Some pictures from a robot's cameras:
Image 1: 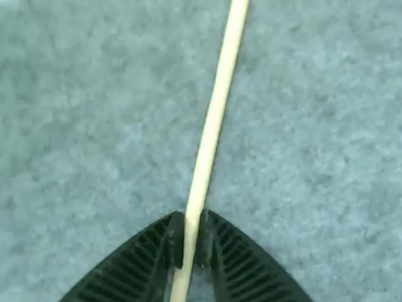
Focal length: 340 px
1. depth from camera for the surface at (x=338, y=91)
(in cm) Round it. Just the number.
12
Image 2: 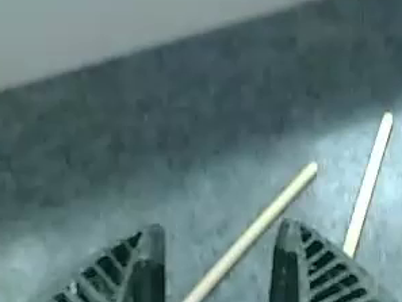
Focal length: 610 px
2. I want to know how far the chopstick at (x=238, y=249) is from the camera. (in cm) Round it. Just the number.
29
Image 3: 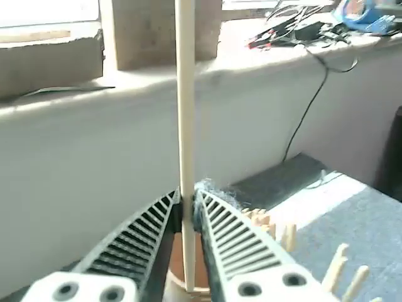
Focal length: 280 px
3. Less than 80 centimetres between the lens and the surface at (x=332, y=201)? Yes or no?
Yes.
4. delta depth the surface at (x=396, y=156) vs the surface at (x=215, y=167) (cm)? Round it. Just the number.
60
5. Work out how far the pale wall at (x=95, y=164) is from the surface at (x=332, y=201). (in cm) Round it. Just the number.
46
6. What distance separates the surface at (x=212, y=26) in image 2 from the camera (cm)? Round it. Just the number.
39
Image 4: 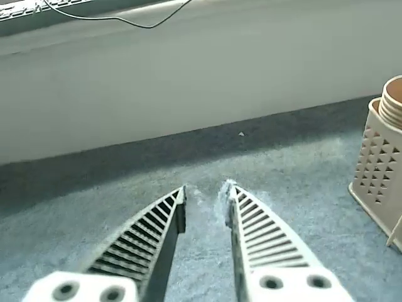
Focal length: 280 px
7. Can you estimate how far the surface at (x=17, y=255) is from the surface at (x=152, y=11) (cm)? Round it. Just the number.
45
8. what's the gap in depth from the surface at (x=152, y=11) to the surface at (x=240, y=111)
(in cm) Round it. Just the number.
17
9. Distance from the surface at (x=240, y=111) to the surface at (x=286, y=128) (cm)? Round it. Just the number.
11
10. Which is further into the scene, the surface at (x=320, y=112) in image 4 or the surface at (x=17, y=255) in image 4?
surface at (x=320, y=112) in image 4
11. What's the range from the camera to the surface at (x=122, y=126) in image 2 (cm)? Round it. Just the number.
35
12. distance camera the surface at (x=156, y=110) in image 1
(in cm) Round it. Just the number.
14
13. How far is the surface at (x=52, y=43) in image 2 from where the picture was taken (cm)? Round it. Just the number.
36
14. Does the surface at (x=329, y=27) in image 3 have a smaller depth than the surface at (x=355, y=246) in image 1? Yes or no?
No.
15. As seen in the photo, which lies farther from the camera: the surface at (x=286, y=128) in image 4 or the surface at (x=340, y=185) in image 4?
surface at (x=286, y=128) in image 4
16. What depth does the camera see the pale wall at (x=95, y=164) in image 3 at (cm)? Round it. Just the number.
41
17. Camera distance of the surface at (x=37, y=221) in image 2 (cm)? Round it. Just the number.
32
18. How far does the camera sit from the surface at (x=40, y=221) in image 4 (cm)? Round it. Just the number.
51
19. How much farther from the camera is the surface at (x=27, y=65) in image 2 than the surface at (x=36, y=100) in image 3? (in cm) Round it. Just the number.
5
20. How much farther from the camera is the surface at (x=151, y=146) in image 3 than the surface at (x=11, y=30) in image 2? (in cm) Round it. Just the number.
11
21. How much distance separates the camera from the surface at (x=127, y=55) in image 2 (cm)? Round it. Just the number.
38
